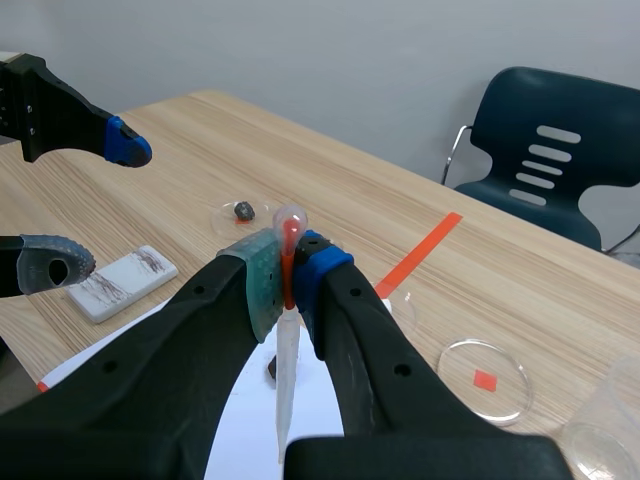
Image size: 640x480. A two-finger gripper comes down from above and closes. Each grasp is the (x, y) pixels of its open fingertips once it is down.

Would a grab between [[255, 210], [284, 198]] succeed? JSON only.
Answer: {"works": false, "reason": "misses"}

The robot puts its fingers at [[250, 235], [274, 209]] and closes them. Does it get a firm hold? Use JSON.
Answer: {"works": false, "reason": "misses"}

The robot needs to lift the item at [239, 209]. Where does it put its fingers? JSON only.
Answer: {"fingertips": [[228, 216], [261, 214]]}

